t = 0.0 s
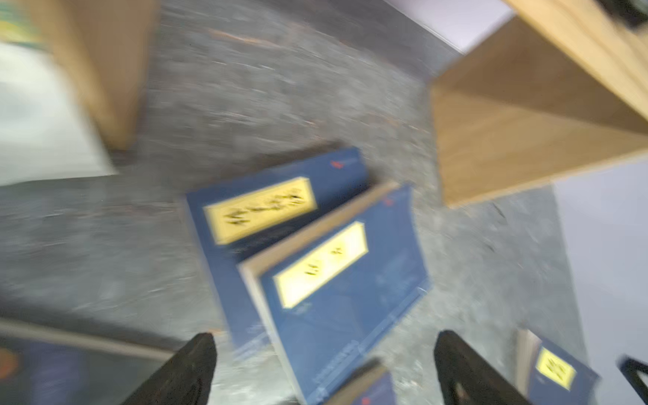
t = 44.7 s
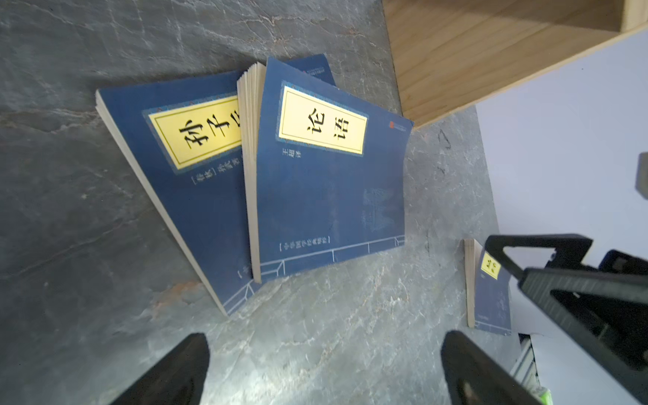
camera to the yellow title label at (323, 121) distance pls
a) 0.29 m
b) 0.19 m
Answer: b) 0.19 m
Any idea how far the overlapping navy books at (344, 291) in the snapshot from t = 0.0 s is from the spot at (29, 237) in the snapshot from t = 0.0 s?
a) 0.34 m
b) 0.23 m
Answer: b) 0.23 m
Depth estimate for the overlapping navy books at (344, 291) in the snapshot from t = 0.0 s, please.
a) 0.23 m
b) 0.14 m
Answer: a) 0.23 m
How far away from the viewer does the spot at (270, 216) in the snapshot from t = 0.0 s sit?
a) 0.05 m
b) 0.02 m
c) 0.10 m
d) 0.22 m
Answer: d) 0.22 m
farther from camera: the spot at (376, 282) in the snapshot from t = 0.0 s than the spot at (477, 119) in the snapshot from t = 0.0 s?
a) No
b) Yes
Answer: a) No
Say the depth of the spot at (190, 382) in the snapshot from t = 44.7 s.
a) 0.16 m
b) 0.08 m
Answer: b) 0.08 m
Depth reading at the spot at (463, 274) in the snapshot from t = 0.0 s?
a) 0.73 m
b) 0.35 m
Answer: b) 0.35 m
